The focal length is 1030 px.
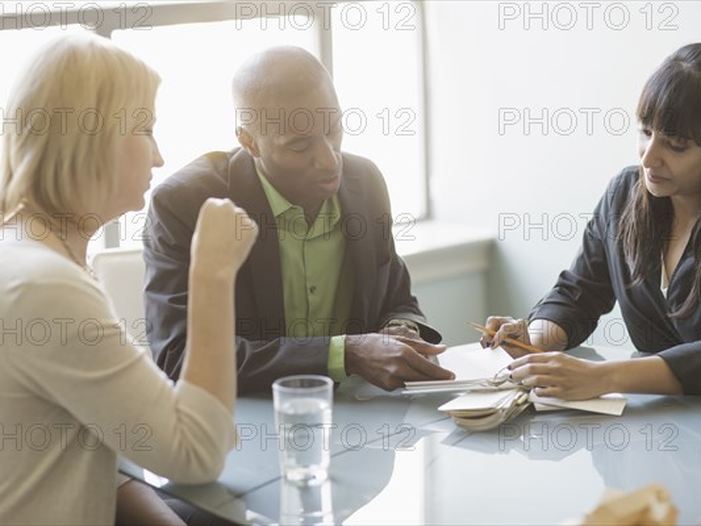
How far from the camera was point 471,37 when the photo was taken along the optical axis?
3481 mm

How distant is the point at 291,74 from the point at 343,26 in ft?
4.56

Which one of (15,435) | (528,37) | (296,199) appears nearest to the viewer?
(15,435)

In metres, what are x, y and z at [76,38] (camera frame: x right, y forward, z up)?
(-0.38, 1.44, 0.31)

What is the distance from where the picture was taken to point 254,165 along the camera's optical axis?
216cm

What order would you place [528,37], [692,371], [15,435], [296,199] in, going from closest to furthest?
1. [15,435]
2. [692,371]
3. [296,199]
4. [528,37]

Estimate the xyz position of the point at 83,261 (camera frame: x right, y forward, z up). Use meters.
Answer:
(-0.39, 1.53, 0.00)

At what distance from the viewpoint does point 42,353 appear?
1336mm

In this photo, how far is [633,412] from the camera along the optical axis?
1.73m

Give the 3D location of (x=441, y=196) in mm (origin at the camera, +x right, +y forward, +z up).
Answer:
(330, 3734, 242)

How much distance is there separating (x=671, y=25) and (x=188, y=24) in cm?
139

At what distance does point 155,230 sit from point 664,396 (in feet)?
3.30

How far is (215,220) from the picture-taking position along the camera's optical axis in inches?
56.6

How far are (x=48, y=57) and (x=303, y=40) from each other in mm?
1984

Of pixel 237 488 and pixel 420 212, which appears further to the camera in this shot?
pixel 420 212

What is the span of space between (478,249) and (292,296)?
4.92ft

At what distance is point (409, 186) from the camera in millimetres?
3714

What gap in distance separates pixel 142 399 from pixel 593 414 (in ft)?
2.55

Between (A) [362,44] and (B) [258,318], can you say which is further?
(A) [362,44]

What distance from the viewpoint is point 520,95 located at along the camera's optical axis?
3.37 m

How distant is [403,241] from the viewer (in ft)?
11.3

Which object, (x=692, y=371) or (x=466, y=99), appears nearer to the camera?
(x=692, y=371)

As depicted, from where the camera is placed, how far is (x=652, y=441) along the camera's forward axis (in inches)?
62.6
